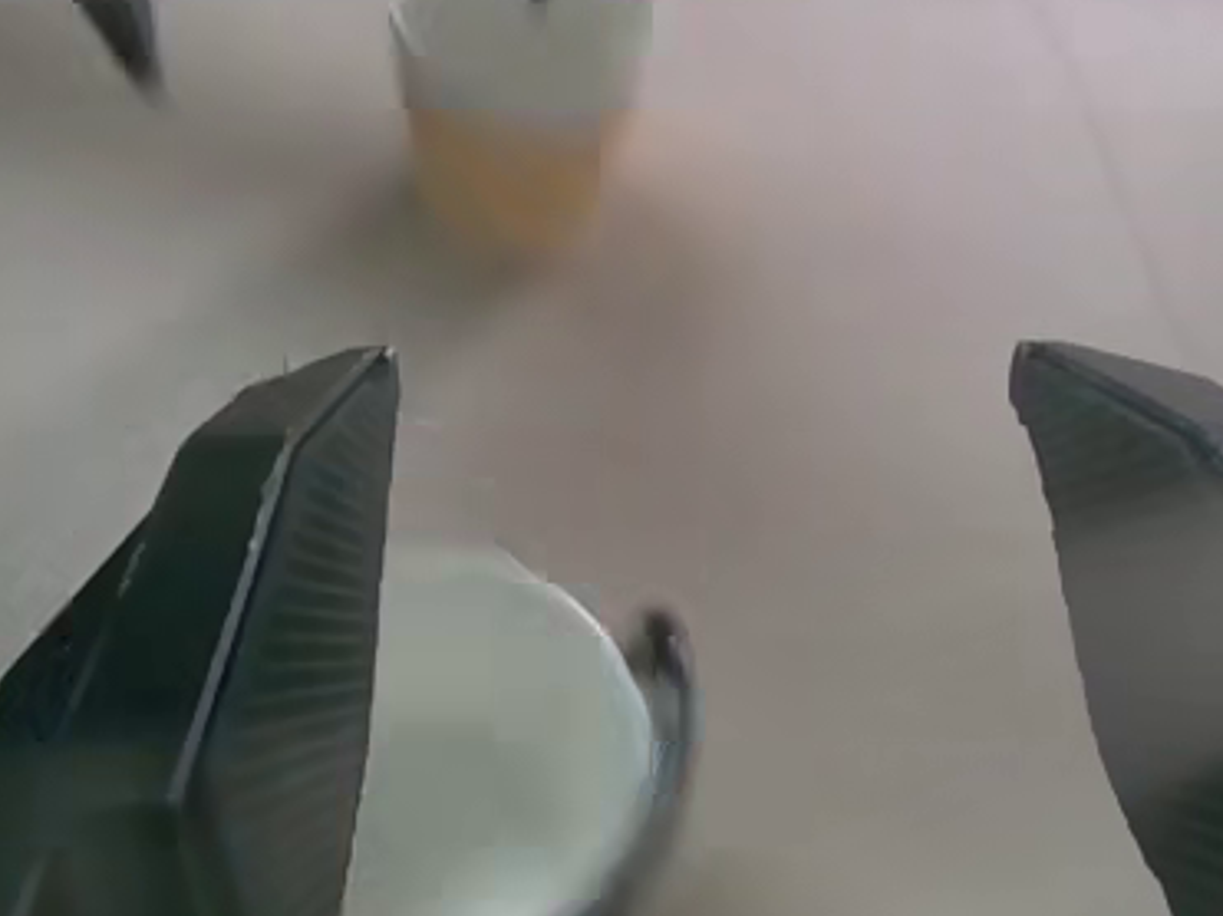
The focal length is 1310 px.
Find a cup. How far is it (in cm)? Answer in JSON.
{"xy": [509, 169], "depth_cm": 34.4}
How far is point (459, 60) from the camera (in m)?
0.327
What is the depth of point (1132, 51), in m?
0.477
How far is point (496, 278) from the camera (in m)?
0.380
